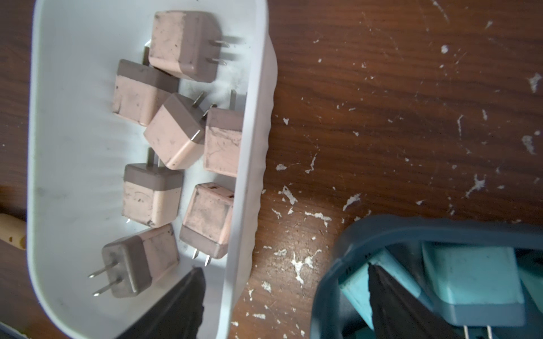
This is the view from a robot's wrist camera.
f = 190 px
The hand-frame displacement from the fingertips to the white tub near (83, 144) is 16.7 cm left, 3.5 cm up and 8.8 cm forward.
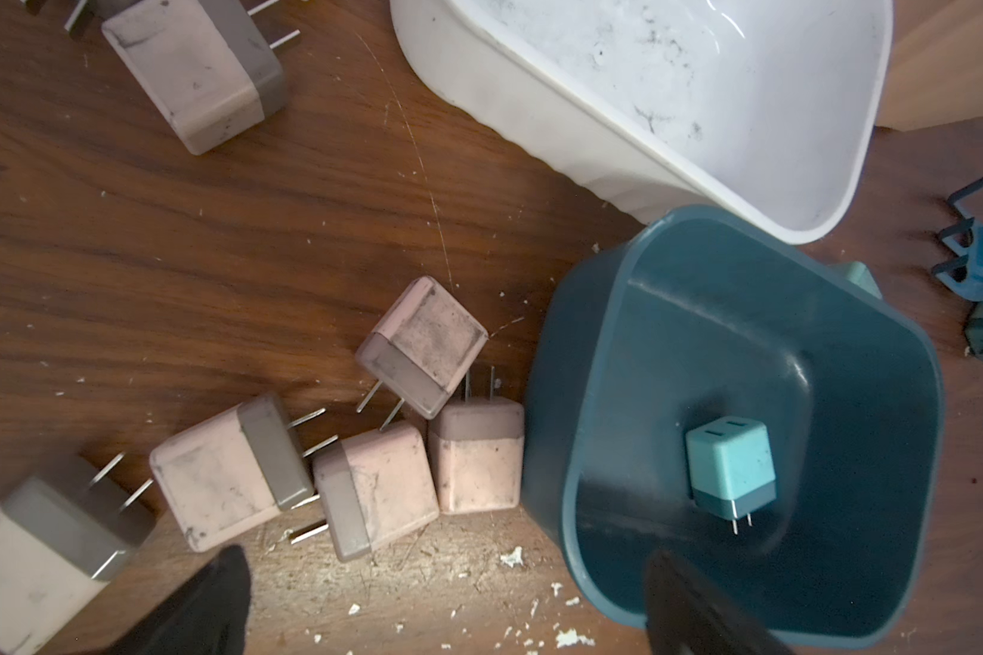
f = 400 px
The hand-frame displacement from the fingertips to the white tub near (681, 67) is 14.4 cm right, 10.5 cm up and 21.5 cm forward.
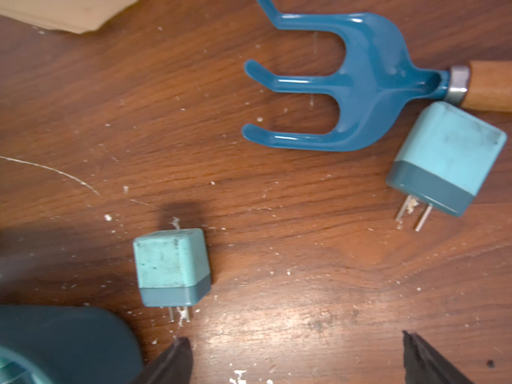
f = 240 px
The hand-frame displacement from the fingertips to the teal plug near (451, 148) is 8.0 cm right, 6.1 cm up and 6.2 cm forward.
